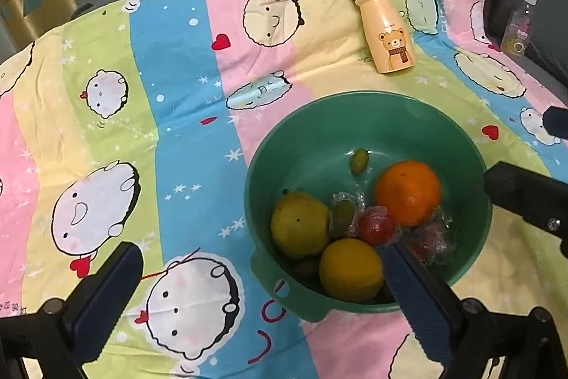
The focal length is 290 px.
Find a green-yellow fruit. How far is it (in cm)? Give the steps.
Pixel: (300, 219)
Endpoints: (299, 191), (299, 259)
Span in pixels = 259 - 191 = 68 px
Real span ≈ 5.9 cm
Depth = focal length × real span / span in pixels = 290 × 5.9 / 68 = 25.2 cm
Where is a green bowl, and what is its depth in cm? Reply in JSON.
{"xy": [307, 150], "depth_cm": 29.7}
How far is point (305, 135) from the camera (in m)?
0.287
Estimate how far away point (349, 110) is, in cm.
28.2
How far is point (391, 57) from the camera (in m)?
0.373
